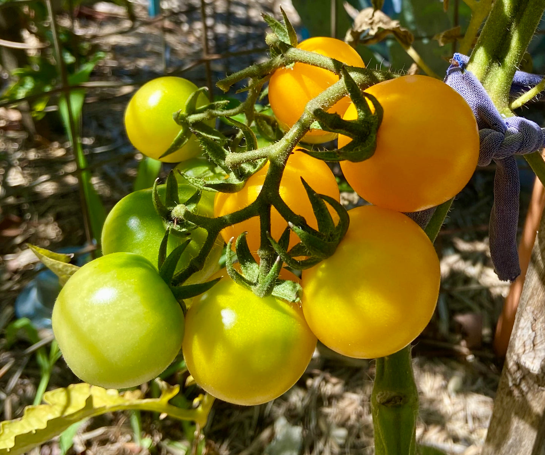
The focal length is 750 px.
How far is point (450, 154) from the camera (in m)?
0.163
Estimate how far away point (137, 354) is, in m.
0.174
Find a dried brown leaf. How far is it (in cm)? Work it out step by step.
Pixel: (376, 29)
Edge pixels: (349, 29), (412, 34)
Size in pixels = √((412 - 349)² + (34 - 29)²) = 63 px
Physical size ≈ 2.1 cm
Distance = focal length × physical size / size in pixels = 750 × 2.1 / 63 = 25.0 cm
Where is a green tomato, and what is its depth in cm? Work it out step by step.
Pixel: (245, 343)
Edge pixels: (186, 321), (307, 364)
Size in pixels = √((307 - 186)² + (364 - 321)²) = 128 px
Physical size ≈ 3.1 cm
Distance = focal length × physical size / size in pixels = 750 × 3.1 / 128 = 18.2 cm
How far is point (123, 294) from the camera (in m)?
0.175
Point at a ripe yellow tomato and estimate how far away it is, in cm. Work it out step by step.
Pixel: (373, 286)
Edge pixels: (336, 351), (411, 219)
Size in pixels = √((411 - 336)² + (351 - 219)²) = 152 px
Physical size ≈ 3.4 cm
Distance = focal length × physical size / size in pixels = 750 × 3.4 / 152 = 16.8 cm
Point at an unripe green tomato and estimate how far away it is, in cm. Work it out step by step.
Pixel: (117, 321)
Edge pixels: (106, 256), (129, 386)
Size in pixels = √((129 - 106)² + (386 - 256)²) = 132 px
Physical size ≈ 3.1 cm
Distance = focal length × physical size / size in pixels = 750 × 3.1 / 132 = 17.6 cm
